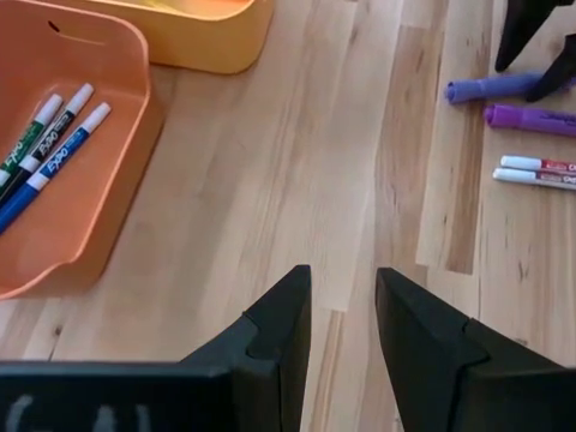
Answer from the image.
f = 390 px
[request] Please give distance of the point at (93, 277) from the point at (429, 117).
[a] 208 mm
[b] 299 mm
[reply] b
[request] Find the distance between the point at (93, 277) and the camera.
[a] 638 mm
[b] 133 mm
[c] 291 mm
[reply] c
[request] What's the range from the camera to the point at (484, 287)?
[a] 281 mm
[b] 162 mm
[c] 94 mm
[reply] a
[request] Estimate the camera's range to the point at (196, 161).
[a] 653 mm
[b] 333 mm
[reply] b
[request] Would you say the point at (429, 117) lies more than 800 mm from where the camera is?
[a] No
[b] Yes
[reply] a
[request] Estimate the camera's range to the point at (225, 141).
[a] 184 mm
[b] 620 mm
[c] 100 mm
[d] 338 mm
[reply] d
